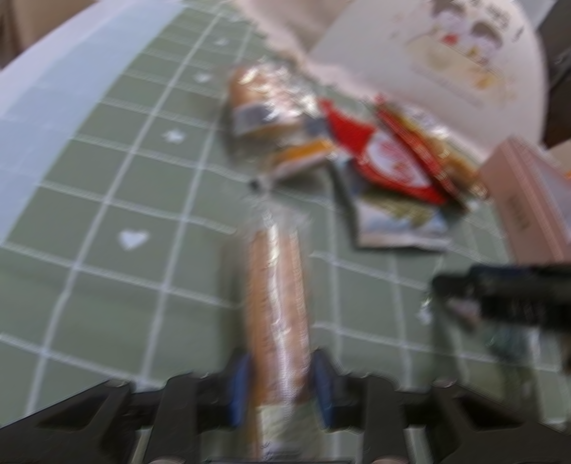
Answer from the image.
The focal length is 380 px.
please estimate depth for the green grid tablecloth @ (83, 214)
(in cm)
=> 19.6
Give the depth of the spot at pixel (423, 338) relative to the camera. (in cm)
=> 23.1
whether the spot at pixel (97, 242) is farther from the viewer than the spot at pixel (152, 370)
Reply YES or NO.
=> YES
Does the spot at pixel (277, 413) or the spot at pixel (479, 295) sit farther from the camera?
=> spot at pixel (479, 295)
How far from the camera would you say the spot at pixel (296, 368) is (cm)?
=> 13.6
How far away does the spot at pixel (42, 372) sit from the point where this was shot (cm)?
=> 13.6
